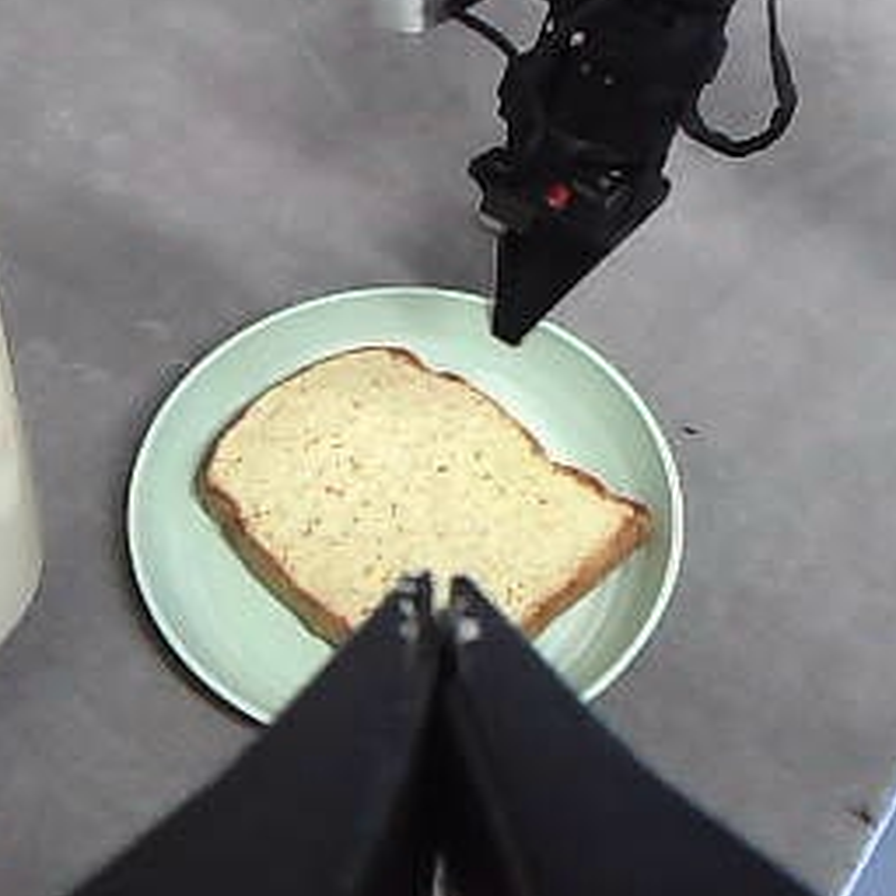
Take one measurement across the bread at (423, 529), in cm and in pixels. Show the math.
Actual size: about 14.2 cm
Edges: (249, 406), (549, 618)
Apparent size = sqrt((549 - 249)^2 + (618 - 406)^2) = 367 px
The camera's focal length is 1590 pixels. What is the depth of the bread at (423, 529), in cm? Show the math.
Depth = focal length * actual size / apparent size = 1590 * 14.2 / 367 = 61.5 cm
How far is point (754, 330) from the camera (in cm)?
67.7
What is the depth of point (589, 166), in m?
0.573
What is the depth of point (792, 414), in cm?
65.0
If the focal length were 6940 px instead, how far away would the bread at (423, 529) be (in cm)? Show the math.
Depth = focal length * actual size / apparent size = 6940 * 14.2 / 367 = 268.5 cm
